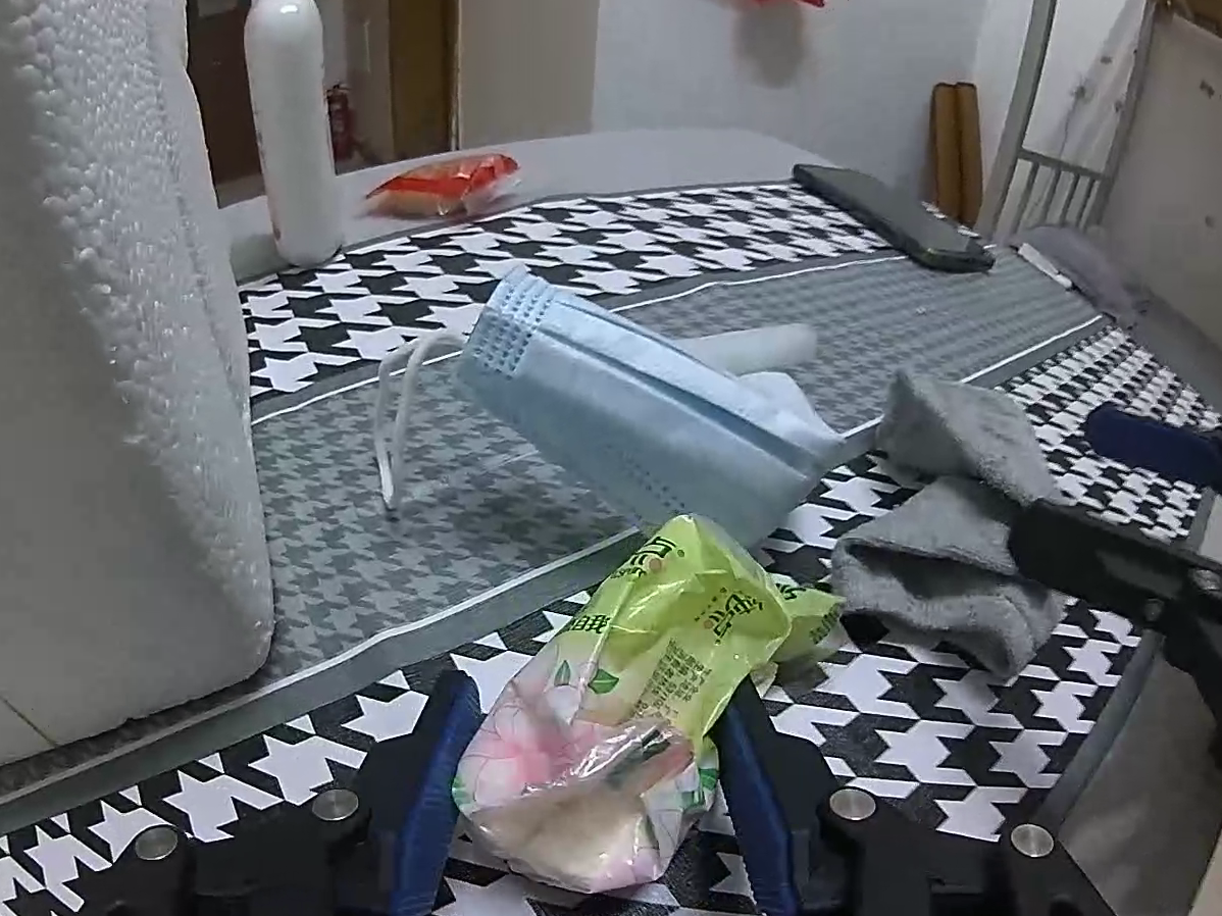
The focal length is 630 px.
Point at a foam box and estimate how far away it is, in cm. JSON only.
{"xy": [67, 505], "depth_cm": 7.6}
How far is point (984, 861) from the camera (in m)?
0.064
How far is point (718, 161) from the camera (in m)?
0.439
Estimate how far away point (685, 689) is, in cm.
10.6
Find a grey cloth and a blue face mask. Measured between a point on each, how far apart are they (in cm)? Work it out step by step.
Grey cloth: at (934, 565), depth ≈ 14.5 cm
Blue face mask: at (668, 436), depth ≈ 13.6 cm
Gap in the image plane ≈ 7.8 cm
Depth gap = 14.5 − 13.6 = 0.9 cm
Distance = √(gap in the image plane² + depth gap²) = √(7.8² + 0.9²) = 7.9 cm
